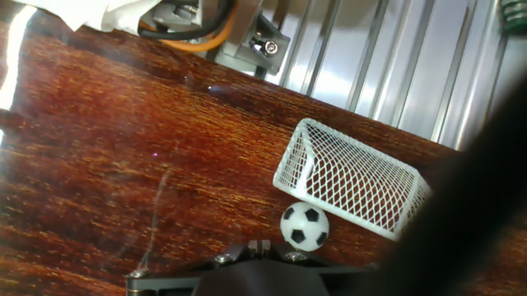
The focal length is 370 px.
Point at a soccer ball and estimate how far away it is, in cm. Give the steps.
Position in the image: (305, 224)
Edges: (282, 217), (327, 236)
Apparent span = sqrt((327 - 282)**2 + (236 - 217)**2) = 49 px
Actual span ~ 3.4 cm
Depth = focal length * actual span / apparent span = 370 * 3.4 / 49 = 25.7 cm
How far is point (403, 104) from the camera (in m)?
0.314
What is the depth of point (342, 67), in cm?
30.5
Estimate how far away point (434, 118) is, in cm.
31.9
